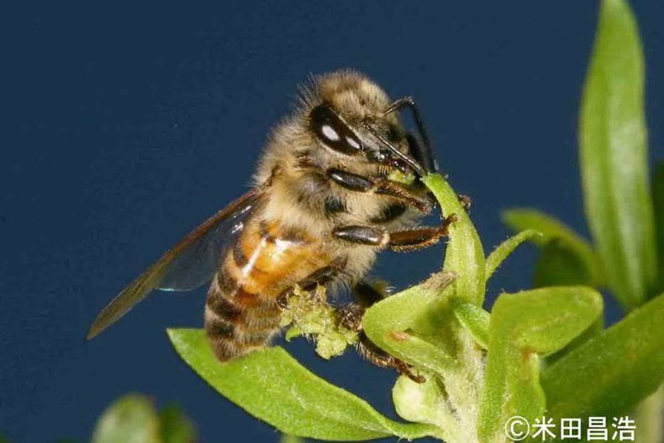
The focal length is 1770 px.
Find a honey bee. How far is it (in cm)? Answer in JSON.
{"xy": [305, 219], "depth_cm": 7.1}
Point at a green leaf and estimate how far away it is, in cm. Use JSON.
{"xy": [461, 243], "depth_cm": 5.9}
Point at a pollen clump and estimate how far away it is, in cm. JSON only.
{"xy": [316, 322], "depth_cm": 6.6}
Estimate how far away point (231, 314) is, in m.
0.071
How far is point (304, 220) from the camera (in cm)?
7.1
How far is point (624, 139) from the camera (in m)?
0.071
